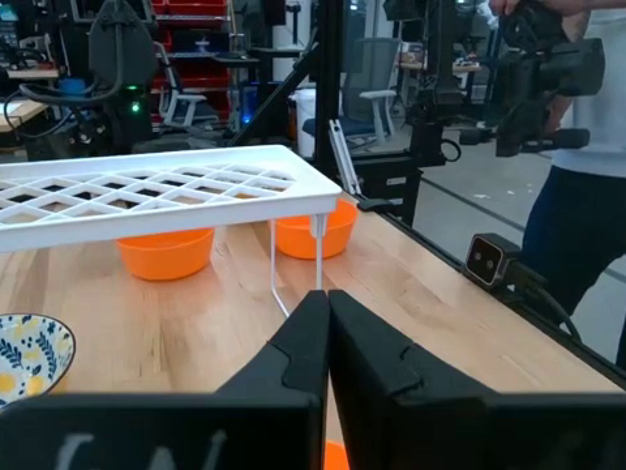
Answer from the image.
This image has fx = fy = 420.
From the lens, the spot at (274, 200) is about 25.8 cm away.
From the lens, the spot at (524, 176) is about 318.1 cm away.
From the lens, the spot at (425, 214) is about 242.7 cm away.
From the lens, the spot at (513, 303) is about 43.8 cm away.
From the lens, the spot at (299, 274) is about 47.8 cm away.
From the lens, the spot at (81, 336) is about 36.2 cm away.
